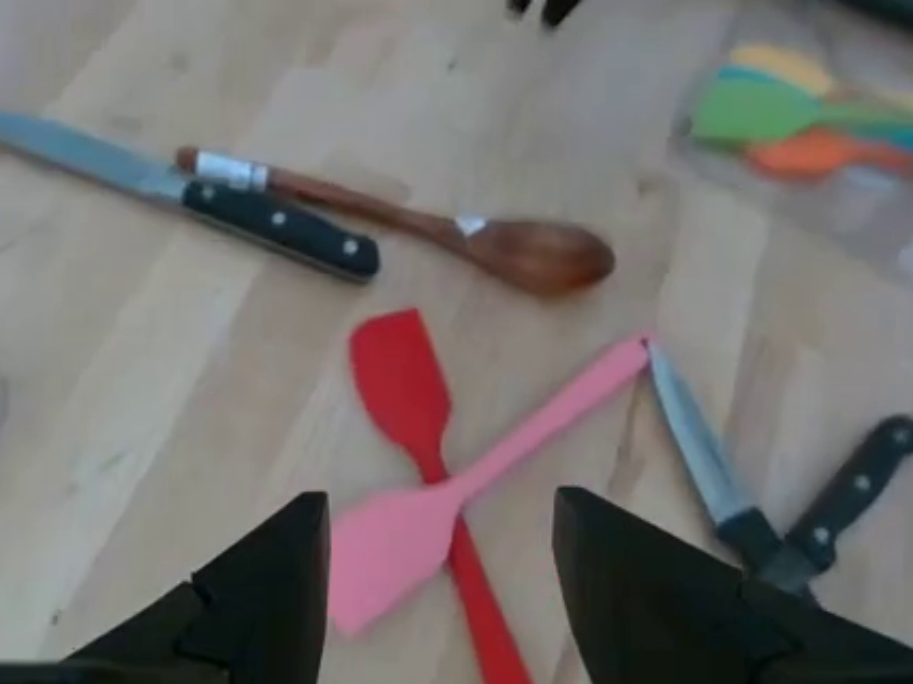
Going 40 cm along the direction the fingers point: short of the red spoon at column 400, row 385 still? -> no
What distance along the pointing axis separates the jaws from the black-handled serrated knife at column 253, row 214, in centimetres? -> approximately 23.6 cm
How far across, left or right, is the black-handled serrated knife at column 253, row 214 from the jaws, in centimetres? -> left: 6.6 cm
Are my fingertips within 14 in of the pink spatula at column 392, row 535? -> yes
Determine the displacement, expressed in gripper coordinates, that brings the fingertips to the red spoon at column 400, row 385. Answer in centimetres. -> right: 0.2 cm; down: 4.8 cm; forward: 19.7 cm
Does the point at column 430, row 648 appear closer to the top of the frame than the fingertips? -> no
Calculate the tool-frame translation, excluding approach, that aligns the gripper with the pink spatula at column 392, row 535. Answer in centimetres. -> left: 0.2 cm; down: 9.2 cm
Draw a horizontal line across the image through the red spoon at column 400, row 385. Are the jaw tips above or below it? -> below
